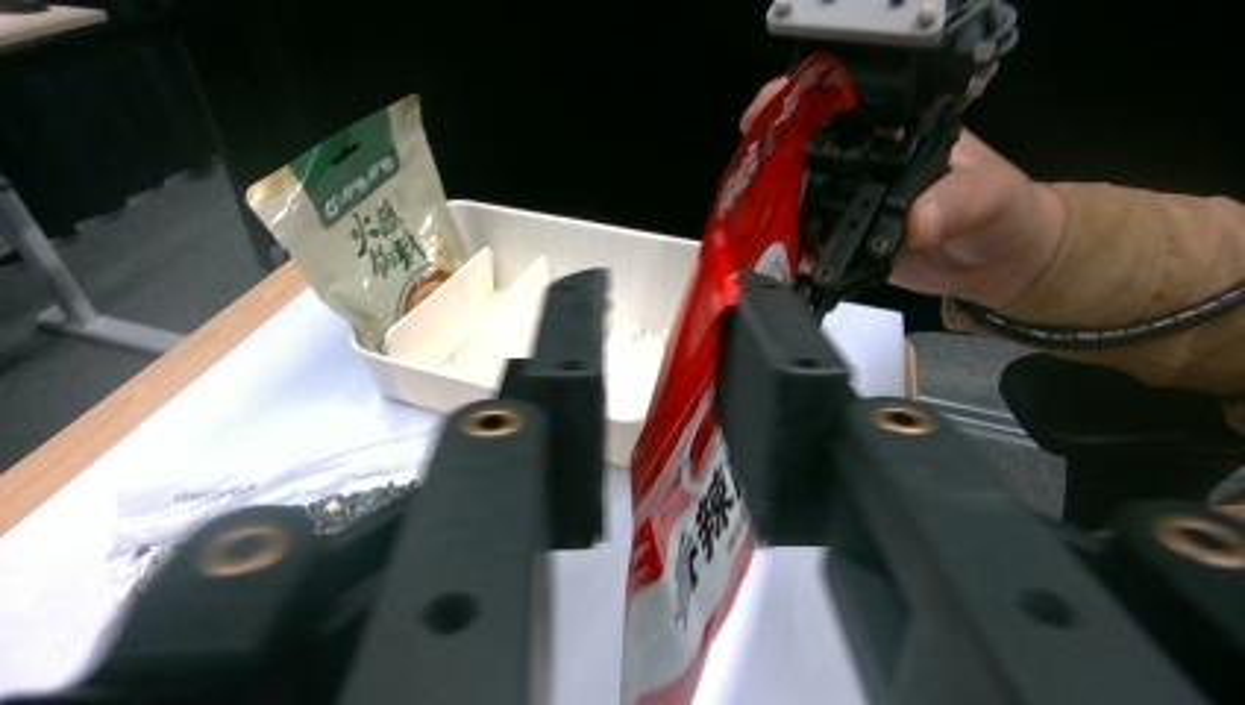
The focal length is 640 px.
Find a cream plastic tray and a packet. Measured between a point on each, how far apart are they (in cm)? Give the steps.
Cream plastic tray: pixel (468, 330), depth ~ 48.7 cm
Packet: pixel (347, 204), depth ~ 40.0 cm
Difference in the image plane ~ 9.4 cm
Depth difference = 48.7 - 40.0 = 8.7 cm
Total distance = sqrt(difference in the image plane**2 + depth difference**2) = sqrt(9.4**2 + 8.7**2) = 12.8 cm
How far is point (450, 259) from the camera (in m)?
0.480
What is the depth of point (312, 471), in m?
0.400
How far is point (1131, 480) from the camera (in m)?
0.427
